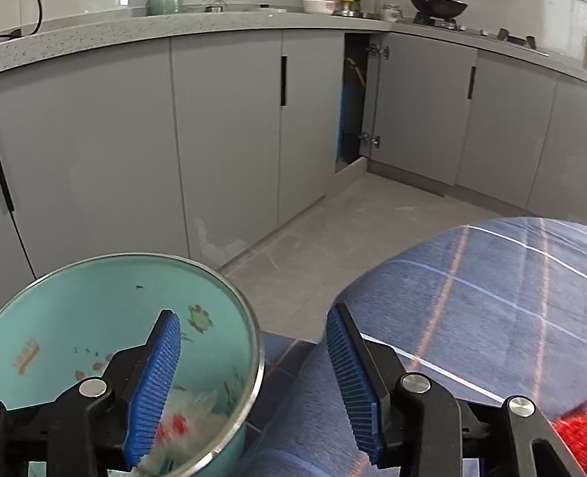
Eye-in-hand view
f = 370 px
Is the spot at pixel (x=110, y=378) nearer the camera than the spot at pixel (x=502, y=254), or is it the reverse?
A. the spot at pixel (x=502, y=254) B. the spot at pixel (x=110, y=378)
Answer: B
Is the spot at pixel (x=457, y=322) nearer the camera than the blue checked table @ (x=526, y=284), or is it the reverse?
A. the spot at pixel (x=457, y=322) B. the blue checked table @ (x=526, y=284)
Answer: A
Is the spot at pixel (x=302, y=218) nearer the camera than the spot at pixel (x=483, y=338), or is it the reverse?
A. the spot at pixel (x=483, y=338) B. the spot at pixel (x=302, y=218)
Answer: A
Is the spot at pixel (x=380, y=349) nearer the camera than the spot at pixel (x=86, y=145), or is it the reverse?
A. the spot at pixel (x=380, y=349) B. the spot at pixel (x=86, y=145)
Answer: A
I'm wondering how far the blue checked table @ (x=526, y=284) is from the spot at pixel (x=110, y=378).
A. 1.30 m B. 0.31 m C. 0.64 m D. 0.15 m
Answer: B
